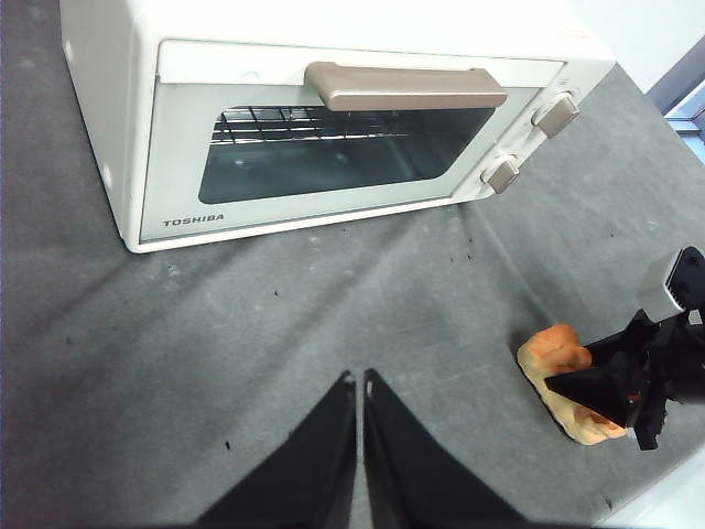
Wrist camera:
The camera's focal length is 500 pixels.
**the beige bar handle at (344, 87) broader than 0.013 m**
yes

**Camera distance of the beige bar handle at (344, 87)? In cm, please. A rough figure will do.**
25 cm

